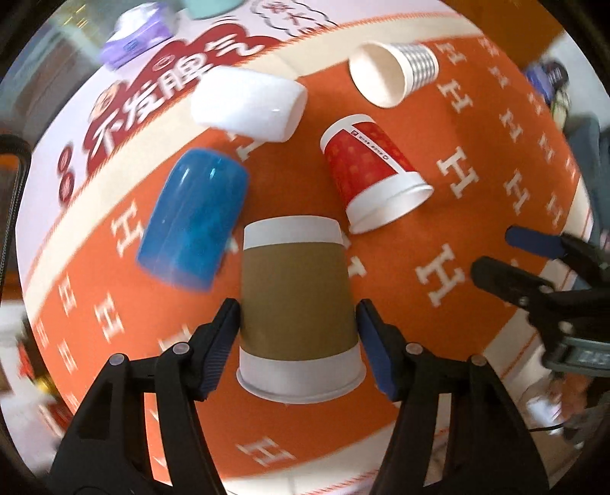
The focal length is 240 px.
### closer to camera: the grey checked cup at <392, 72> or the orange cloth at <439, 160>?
The grey checked cup

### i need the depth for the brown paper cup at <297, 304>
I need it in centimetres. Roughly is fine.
10 centimetres

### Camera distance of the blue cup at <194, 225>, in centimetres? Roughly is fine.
16 centimetres

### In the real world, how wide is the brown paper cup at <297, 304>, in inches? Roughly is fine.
2 inches

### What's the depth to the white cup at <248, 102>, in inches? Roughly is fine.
7 inches

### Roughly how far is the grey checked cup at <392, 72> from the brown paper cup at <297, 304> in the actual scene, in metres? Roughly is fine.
0.22 metres

